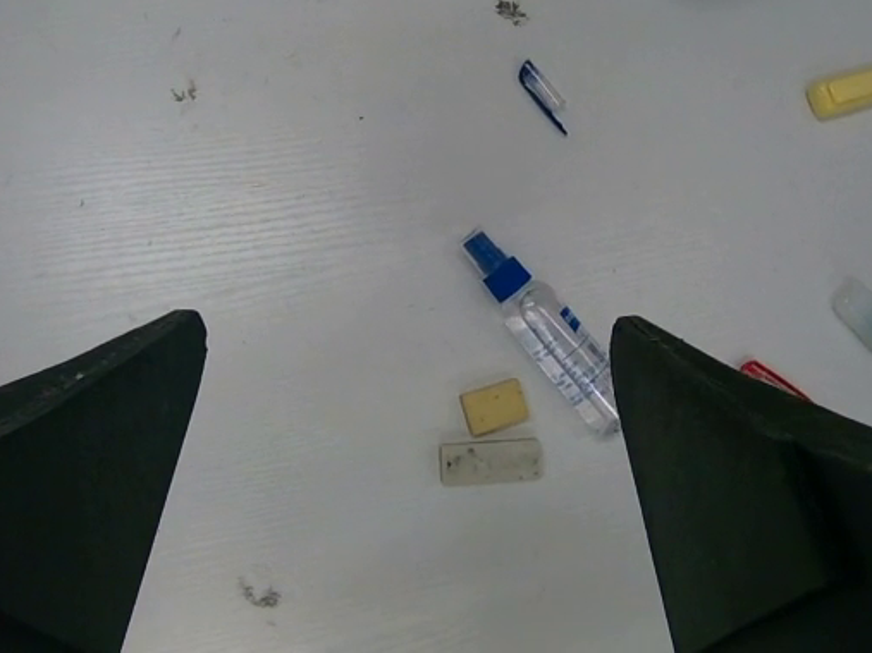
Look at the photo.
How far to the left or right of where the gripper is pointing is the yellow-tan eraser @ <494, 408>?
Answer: right: 4.0cm
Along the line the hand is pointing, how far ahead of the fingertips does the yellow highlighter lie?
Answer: about 25.7cm
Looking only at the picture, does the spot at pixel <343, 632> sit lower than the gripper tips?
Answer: yes
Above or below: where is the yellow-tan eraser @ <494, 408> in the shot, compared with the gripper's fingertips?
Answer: below
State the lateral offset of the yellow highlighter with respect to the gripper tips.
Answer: right: 25.9cm
